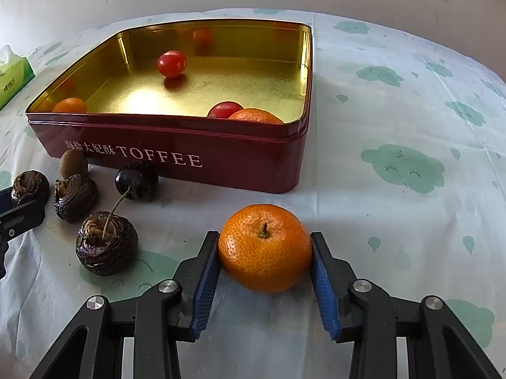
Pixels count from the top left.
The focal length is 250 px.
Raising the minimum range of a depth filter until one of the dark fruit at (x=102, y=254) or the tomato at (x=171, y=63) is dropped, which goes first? The dark fruit
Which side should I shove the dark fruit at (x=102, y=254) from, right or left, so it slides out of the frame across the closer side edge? Right
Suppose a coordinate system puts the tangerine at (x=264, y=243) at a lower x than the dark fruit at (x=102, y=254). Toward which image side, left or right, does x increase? Left
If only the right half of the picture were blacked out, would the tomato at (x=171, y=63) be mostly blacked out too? No
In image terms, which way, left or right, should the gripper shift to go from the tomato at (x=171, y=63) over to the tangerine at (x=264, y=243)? Right
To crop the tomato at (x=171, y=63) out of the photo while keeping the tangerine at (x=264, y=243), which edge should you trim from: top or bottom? Top
